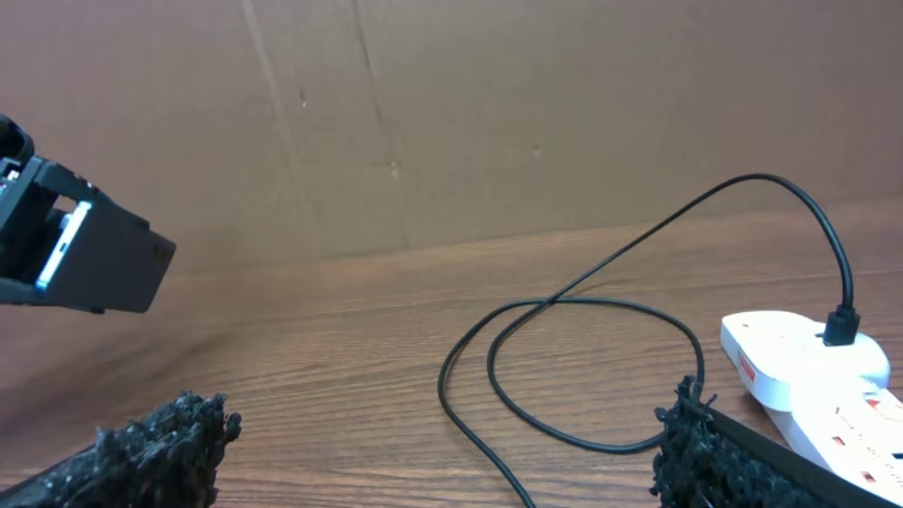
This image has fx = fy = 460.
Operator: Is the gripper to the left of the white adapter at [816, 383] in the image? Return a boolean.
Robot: true
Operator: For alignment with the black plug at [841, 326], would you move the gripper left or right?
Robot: right
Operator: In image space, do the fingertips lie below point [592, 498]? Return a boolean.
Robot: false
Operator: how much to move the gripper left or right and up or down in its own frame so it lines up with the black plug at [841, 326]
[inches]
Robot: 8.9 inches to the right; 3.0 inches down
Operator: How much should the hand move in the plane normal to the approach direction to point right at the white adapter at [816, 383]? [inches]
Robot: 8.3 inches to the right; 4.1 inches down
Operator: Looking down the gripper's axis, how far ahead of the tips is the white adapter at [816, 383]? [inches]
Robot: 5.3 inches
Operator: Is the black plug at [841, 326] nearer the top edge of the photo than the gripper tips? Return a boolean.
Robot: true
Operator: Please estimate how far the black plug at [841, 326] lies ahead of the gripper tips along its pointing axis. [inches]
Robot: 5.9 inches
